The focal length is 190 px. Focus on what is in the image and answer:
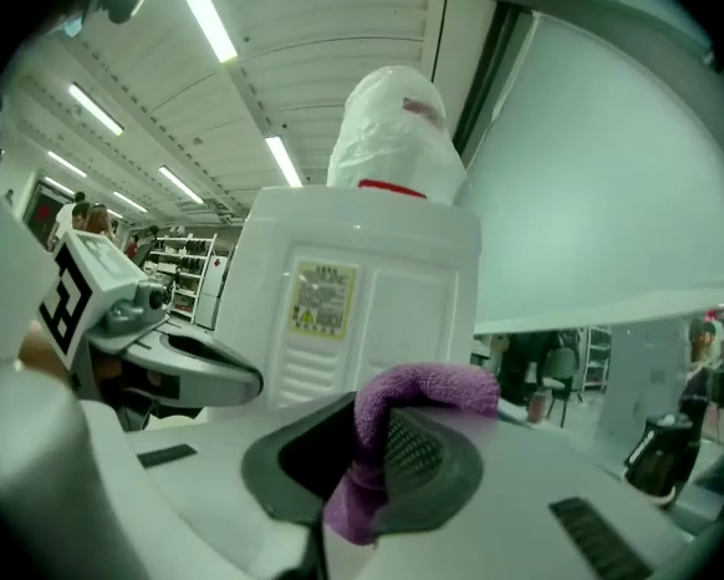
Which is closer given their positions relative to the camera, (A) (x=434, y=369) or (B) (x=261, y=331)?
(A) (x=434, y=369)

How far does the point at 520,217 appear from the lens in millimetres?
612

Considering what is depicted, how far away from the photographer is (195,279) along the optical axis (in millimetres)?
3269

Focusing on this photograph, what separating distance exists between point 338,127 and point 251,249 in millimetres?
2501

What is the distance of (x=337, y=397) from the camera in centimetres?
9.7

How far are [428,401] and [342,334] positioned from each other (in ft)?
0.346

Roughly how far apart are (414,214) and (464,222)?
56 millimetres

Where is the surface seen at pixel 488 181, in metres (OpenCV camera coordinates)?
(0.752, -0.668, 0.923)

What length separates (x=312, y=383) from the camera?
6.41 inches

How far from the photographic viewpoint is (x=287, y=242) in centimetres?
19.2

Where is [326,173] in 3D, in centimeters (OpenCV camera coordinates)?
(-55.5, -179.1, 265.2)

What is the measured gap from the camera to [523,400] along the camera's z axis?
38.27 inches

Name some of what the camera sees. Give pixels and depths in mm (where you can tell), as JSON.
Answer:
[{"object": "water dispenser", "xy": [360, 298]}, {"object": "purple cloth", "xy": [371, 413], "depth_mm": 78}]

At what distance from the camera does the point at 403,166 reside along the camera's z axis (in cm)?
25.0

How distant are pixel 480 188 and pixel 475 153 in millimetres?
361

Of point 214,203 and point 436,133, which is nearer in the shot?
point 436,133

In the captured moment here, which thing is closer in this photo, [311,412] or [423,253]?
[311,412]

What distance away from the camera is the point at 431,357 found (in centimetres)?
16.0
